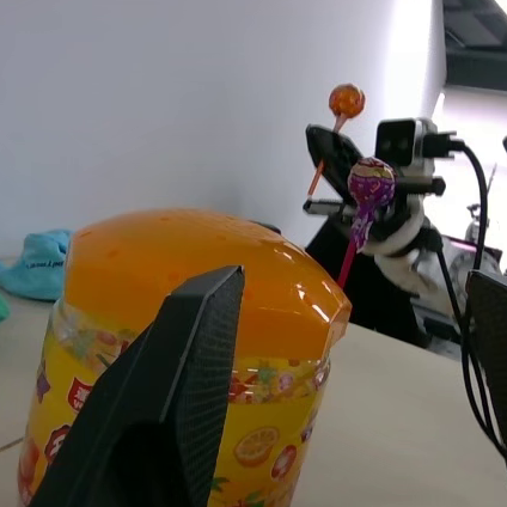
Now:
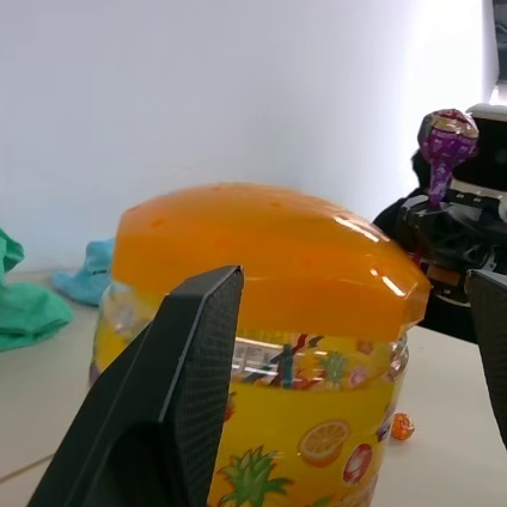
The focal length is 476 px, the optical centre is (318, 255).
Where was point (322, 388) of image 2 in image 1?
[256, 400]
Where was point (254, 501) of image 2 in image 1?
hidden
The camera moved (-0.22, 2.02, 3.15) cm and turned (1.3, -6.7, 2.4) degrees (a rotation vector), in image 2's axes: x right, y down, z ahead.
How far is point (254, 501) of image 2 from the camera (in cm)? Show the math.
Same point in image 1: hidden, so can't triangulate
Depth ≈ 16.2 cm
